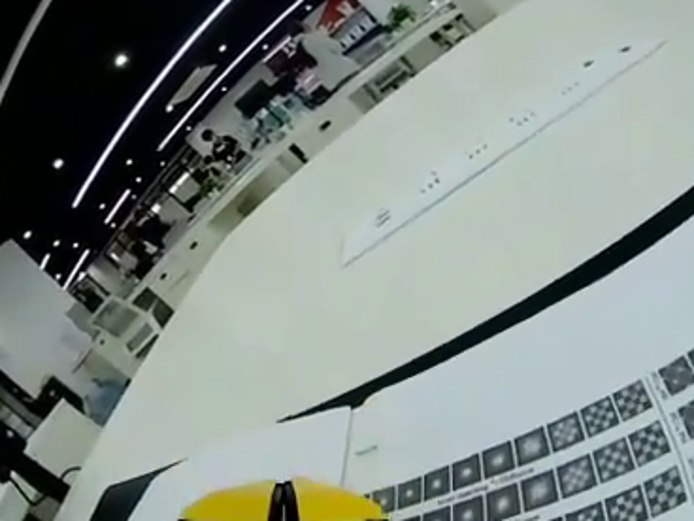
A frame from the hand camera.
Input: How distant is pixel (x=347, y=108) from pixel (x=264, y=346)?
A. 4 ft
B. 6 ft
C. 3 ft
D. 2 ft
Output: B.
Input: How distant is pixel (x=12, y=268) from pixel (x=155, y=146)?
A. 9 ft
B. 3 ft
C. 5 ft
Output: A.
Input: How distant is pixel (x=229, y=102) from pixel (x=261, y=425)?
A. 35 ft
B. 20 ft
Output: B.
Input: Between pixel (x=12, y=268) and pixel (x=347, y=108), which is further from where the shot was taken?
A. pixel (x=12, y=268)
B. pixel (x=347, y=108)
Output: A.
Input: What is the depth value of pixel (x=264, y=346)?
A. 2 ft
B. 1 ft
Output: B.
